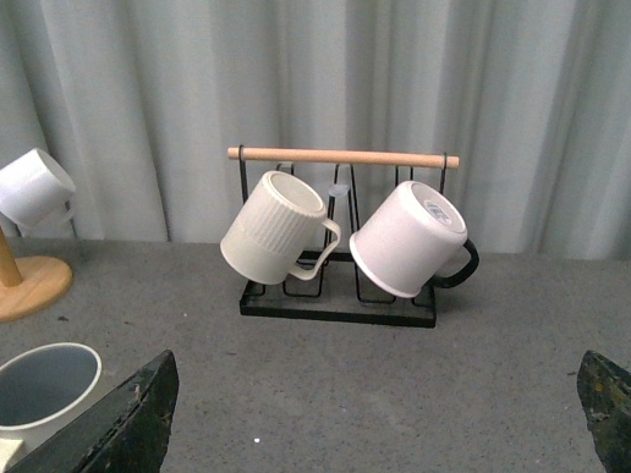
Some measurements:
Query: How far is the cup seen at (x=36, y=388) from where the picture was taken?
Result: 37.8 cm
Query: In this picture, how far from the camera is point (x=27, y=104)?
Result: 64.2 cm
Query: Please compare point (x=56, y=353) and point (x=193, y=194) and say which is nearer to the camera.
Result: Point (x=56, y=353)
